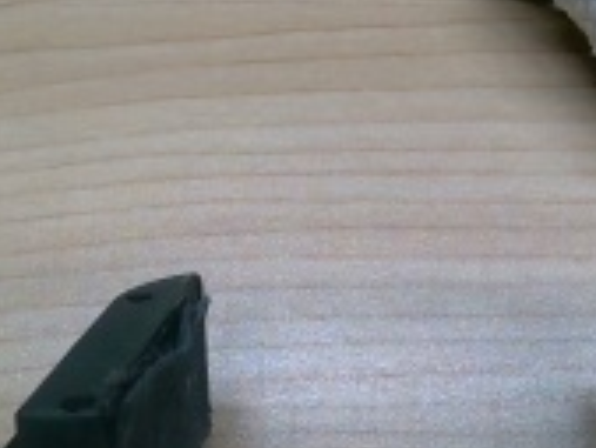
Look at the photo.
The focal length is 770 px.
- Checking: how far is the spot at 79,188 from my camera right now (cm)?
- 13.0 cm
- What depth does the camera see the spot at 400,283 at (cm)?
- 11.7 cm
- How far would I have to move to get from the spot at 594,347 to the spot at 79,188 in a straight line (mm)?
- 86 mm
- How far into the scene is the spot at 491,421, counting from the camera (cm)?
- 10.5 cm
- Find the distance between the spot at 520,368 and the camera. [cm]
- 10.9 cm
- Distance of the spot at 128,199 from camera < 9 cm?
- no
